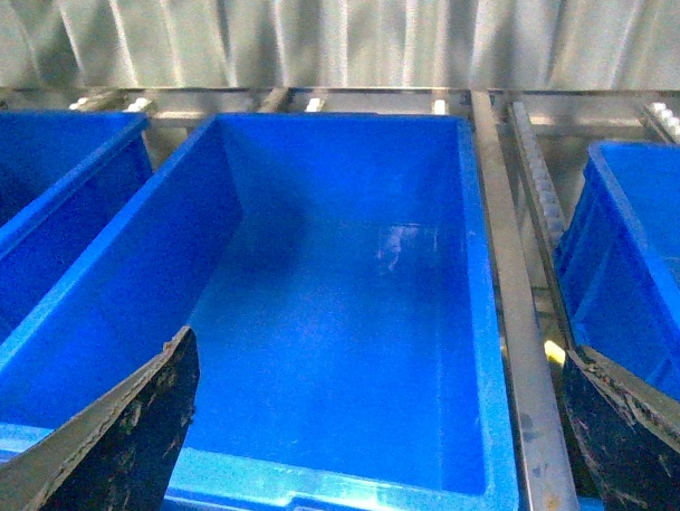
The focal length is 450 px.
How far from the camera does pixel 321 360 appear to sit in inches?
20.09

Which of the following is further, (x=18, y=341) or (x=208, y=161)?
(x=208, y=161)

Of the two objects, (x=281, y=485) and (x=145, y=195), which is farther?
(x=145, y=195)

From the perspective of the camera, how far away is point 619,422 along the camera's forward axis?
8.0cm

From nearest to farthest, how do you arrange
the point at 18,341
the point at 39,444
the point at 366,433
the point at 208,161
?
the point at 39,444, the point at 18,341, the point at 366,433, the point at 208,161

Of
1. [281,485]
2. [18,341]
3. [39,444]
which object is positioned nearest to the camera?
[39,444]

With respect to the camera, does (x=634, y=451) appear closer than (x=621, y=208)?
Yes

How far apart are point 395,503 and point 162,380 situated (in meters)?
0.17

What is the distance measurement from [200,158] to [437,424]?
0.45 m

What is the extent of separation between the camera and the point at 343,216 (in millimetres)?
723

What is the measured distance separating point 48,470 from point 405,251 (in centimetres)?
61.8

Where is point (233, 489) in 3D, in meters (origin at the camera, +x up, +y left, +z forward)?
(-0.119, 0.054, 0.224)

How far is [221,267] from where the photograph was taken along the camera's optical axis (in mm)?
645

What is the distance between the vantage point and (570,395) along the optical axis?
0.10 m

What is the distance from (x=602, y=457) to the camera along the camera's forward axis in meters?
0.08

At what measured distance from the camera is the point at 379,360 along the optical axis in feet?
1.66

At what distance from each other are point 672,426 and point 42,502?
93mm

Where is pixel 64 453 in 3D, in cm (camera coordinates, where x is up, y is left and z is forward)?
(-2.9, 4.1, 6.6)

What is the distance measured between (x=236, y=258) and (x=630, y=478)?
619 mm

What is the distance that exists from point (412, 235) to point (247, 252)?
10.04 inches

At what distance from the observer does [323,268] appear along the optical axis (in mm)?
638

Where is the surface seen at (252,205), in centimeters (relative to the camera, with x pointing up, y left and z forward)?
(8.3, 14.3, 73.4)

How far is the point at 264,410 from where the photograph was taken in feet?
1.51
